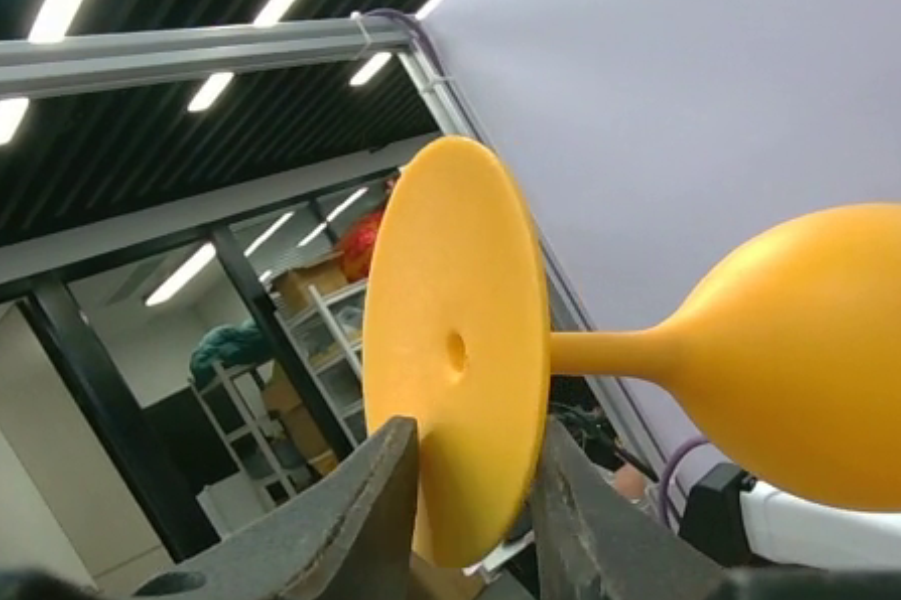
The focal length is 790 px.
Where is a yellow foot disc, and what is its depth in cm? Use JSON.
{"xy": [458, 307], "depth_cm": 14.0}
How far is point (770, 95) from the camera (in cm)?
70.4
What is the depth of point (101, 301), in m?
4.372
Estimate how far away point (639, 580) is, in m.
0.075
